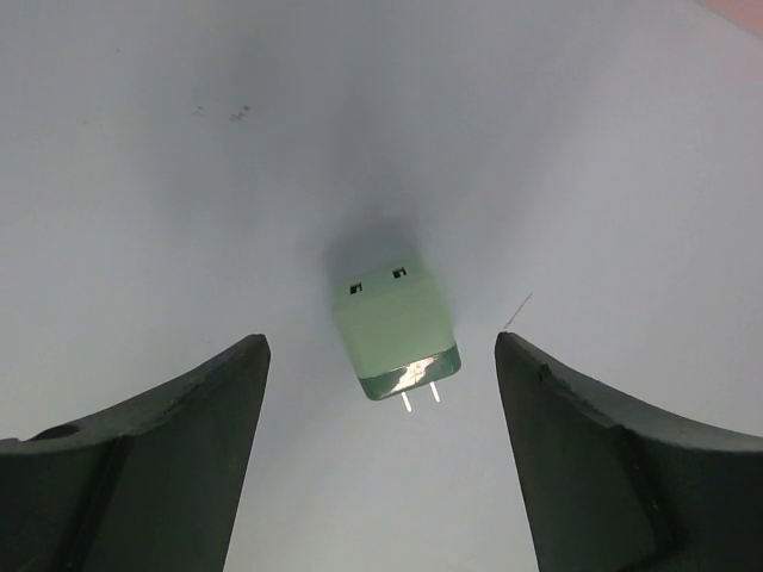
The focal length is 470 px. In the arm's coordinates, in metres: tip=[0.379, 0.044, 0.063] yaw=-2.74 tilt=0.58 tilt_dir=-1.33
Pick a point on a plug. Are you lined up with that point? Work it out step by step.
Plug: at (394, 322)
Spot straight below the gripper: (372, 310)
Error right in the image ≈ 0.008 m
Error up in the image ≈ -0.004 m
Image right, in the arm's axes = (cos(yaw), sin(yaw)) = (cos(-2.74), sin(-2.74)) = (-0.920, -0.391)
Image up, in the arm's axes = (-sin(yaw), cos(yaw)) = (0.391, -0.920)
Move = error right × image right + error up × image up = 0.008 × (-0.920, -0.391) + (-0.004) × (0.391, -0.920) = (-0.009, 0.001) m
Target = tip + move = (0.379, 0.044) + (-0.009, 0.001) = (0.370, 0.045) m
Distance to move = √((-0.009)² + 0.001²) = 0.009 m
Lined up (within 0.02 m)? 0.009 < 0.02, so yes
